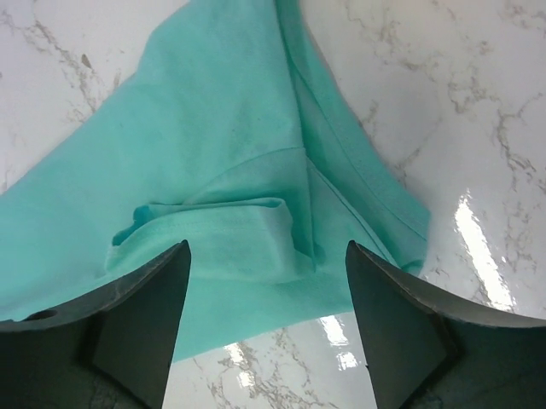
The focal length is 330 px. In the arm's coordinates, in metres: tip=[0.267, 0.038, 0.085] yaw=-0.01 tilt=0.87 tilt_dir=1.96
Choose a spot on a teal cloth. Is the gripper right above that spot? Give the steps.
Teal cloth: pixel (230, 148)
Going straight down, the gripper lands at: (306, 232)
Error right in the image ≈ -0.052 m
Error up in the image ≈ 0.051 m
Image right, in the arm's axes = (cos(yaw), sin(yaw)) = (cos(-0.01), sin(-0.01)) = (1.000, -0.010)
Image up, in the arm's axes = (-sin(yaw), cos(yaw)) = (0.010, 1.000)
Move = error right · image right + error up · image up = -0.052 · (1.000, -0.010) + 0.051 · (0.010, 1.000) = (-0.051, 0.052) m
Target = tip + move = (0.267, 0.038) + (-0.051, 0.052) = (0.216, 0.090) m
Length of the move = √((-0.051)² + 0.052²) = 0.073 m
Lined up (within 0.02 m)? 0.073 ≥ 0.02, so no
